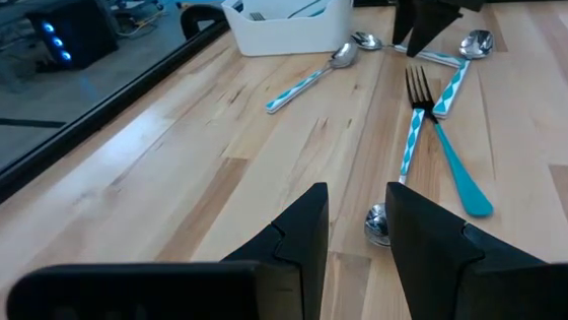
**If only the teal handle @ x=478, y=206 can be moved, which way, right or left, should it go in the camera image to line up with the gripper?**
left

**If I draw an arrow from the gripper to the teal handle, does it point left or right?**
right

